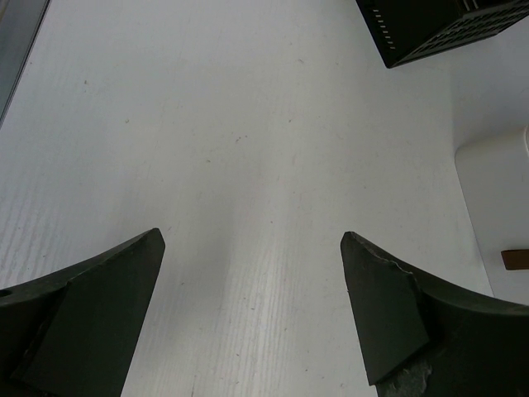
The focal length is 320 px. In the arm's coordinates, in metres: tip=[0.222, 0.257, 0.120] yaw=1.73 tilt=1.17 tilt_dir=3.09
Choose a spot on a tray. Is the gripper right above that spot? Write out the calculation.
Tray: at (438, 25)
Spot straight below the gripper: (193, 254)
Offset right in the picture ≈ 0.207 m
Offset up in the picture ≈ 0.226 m
Picture right, in the arm's axes = (cos(yaw), sin(yaw)) = (cos(1.73), sin(1.73)) = (-0.159, 0.987)
Picture up, in the arm's axes = (-sin(yaw), cos(yaw)) = (-0.987, -0.159)
Move = offset right × picture right + offset up × picture up = 0.207 × (-0.159, 0.987) + 0.226 × (-0.987, -0.159) = (-0.256, 0.168) m
Goal = tip + move = (0.222, 0.257) + (-0.256, 0.168) = (-0.034, 0.425) m
Length of the move = √((-0.256)² + 0.168²) = 0.306 m
Lined up (within 0.02 m)? 0.306 ≥ 0.02, so no
